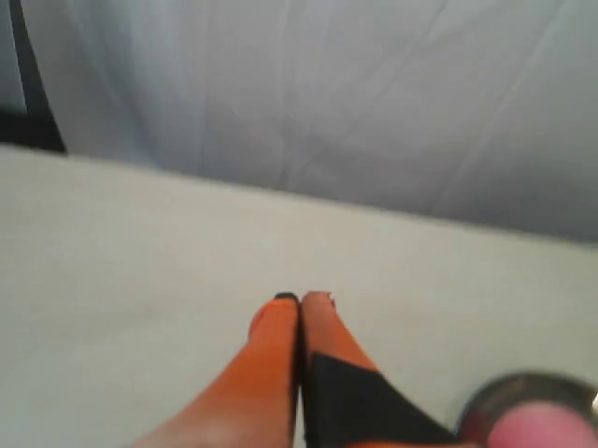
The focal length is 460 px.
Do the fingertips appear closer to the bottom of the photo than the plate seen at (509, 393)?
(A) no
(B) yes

(A) no

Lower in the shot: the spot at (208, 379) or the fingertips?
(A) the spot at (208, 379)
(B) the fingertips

(A) the spot at (208, 379)

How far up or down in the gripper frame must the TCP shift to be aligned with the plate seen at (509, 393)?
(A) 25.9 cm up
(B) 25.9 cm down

(B) 25.9 cm down

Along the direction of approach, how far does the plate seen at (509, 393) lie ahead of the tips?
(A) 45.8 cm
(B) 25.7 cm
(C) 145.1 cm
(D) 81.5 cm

(B) 25.7 cm

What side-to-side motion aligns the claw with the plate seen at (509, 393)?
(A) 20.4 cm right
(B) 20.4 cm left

(A) 20.4 cm right

